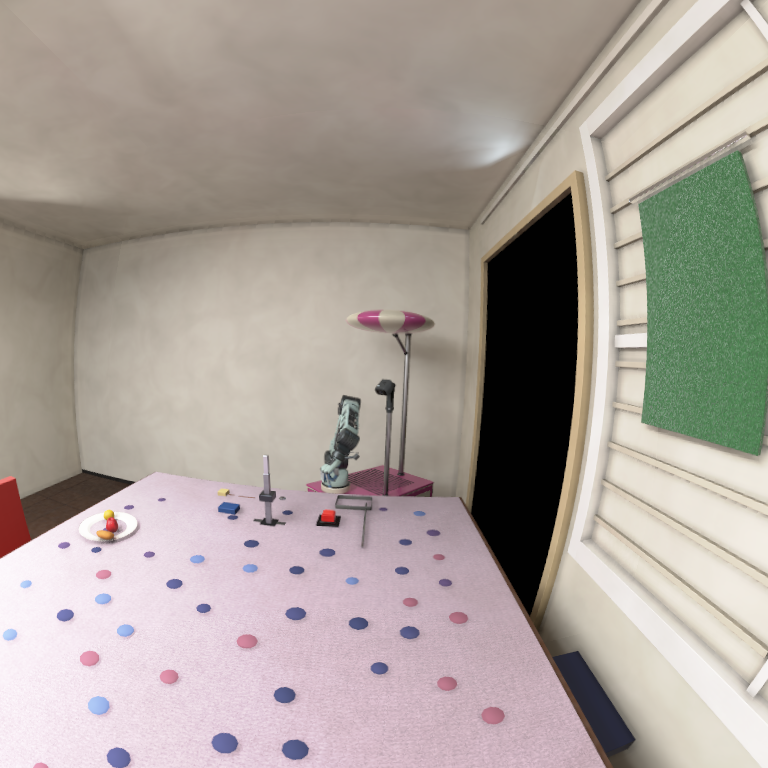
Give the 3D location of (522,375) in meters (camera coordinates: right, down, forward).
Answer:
(0.730, -0.045, 1.751)

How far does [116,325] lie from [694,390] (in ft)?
14.24

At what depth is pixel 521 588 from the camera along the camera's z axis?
4.775ft

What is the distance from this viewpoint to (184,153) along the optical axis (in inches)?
61.47

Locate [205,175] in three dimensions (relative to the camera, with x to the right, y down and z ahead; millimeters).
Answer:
(-1216, -1421, 1882)

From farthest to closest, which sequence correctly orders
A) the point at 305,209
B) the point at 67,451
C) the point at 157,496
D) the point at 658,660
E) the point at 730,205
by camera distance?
1. the point at 67,451
2. the point at 305,209
3. the point at 157,496
4. the point at 658,660
5. the point at 730,205

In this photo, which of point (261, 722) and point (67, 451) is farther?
point (67, 451)

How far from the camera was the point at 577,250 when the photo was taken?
44.06 inches

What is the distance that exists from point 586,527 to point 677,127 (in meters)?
1.26

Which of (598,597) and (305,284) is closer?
(598,597)

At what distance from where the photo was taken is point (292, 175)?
2022 mm

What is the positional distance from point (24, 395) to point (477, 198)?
4.57 m

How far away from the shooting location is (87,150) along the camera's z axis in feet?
4.00

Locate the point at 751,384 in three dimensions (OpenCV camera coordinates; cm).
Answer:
(71.6, 0.1, 41.4)

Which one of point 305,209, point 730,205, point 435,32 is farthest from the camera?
point 305,209

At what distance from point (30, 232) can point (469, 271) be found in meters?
4.46

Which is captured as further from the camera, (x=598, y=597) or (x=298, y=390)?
(x=298, y=390)

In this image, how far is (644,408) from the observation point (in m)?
0.77

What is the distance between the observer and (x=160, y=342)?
9.790ft

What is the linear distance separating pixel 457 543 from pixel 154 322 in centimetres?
333.6

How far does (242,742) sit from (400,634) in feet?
1.68

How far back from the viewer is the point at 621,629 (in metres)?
0.70

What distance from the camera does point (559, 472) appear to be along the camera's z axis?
4.212 ft
